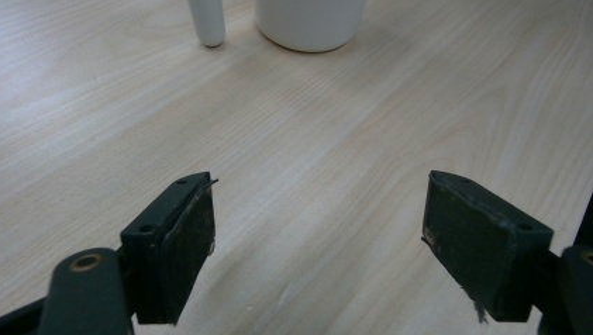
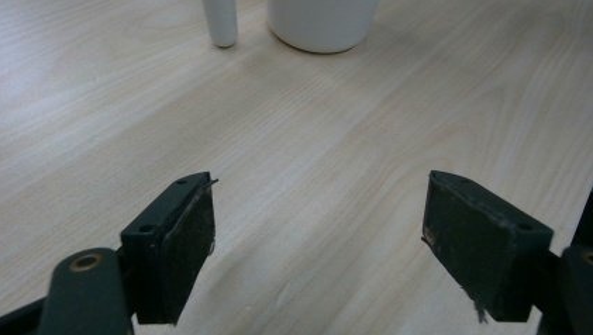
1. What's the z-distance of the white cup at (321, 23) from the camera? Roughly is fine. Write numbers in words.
Seven inches
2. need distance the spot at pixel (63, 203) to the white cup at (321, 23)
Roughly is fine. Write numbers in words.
Six inches
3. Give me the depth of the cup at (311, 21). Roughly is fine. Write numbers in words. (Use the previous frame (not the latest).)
Seven inches
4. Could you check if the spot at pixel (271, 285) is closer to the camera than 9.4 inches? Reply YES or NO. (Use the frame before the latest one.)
YES
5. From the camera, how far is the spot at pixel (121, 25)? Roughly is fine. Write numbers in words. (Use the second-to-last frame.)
Eight inches
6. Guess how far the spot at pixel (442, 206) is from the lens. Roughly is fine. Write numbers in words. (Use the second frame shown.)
Three inches
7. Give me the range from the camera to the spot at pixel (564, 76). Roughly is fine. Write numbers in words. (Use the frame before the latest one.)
Eight inches
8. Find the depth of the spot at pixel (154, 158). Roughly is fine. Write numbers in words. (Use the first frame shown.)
Six inches
